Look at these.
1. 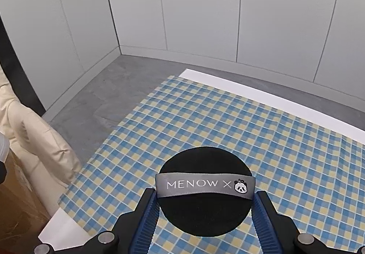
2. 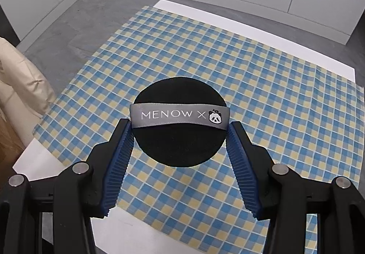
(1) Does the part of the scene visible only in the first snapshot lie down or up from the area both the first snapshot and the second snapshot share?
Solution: up
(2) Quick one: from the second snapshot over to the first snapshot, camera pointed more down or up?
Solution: up
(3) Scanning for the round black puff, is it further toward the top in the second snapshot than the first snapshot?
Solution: yes
